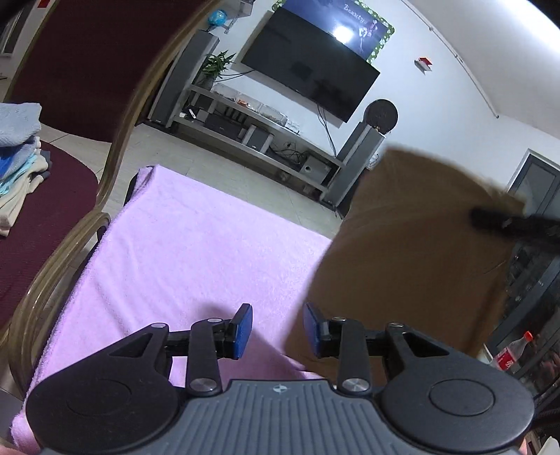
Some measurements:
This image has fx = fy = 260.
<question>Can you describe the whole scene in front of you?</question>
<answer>I'm in a tiled room, looking over a pink surface with a blurred brown shape on its right side. Beside it on the left are a curved frame, a dark maroon cushion and a pile of folded fabric. A dark screen hangs on the white wall at the back, above a stand with electronics and a green plant.</answer>
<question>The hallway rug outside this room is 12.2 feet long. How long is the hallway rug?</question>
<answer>12.2 feet</answer>
<question>What distance separates the potted plant at (215, 67) from the camera, in meters?</question>
<answer>~1.81 metres</answer>
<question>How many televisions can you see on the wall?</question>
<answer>One</answer>
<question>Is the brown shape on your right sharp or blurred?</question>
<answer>It is blurred.</answer>
<question>Estimate how far the spot at (244, 129) lies from the wall television at (308, 67) in the physical scene. In meters, please.</question>
<answer>~0.85 metres</answer>
